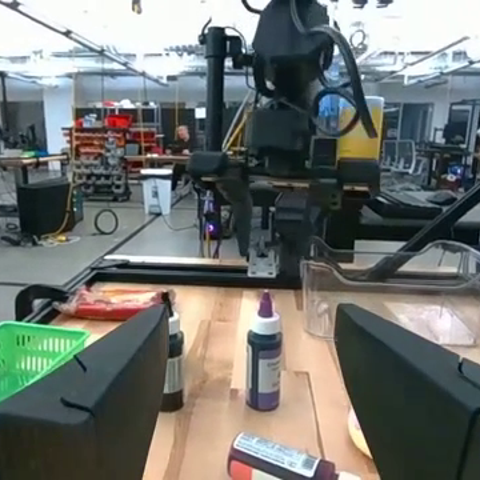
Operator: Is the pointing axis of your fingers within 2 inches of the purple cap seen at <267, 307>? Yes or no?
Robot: No
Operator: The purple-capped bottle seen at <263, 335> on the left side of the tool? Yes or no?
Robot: No
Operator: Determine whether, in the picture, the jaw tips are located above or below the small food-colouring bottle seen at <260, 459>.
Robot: In the picture, the jaw tips are above the small food-colouring bottle seen at <260, 459>.
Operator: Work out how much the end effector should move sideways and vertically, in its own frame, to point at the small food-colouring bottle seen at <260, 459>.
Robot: Move the gripper 2.2 centimetres to the right and 20.3 centimetres down.
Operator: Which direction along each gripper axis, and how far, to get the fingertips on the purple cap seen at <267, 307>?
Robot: The hand-frame displacement from the fingertips to the purple cap seen at <267, 307> is 3.8 centimetres to the right, 14.5 centimetres down and 27.6 centimetres forward.
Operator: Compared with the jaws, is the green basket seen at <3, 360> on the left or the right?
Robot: Pretty sure it's left.
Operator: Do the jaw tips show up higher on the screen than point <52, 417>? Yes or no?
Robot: Yes.
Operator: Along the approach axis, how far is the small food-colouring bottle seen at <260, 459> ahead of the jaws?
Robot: Around 14.9 centimetres forward.
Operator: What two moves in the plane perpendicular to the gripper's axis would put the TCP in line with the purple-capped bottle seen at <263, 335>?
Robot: The in-plane displacement from the gripper axis to the purple-capped bottle seen at <263, 335> amounts to 3.4 centimetres to the right and 16.5 centimetres down.
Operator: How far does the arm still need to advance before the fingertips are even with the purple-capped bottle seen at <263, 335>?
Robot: 25.8 centimetres forward.
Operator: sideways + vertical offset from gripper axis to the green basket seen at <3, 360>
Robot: In gripper coordinates, pointing the fingers straight at the green basket seen at <3, 360> calls for a shift of 24.3 centimetres to the left and 22.3 centimetres down.
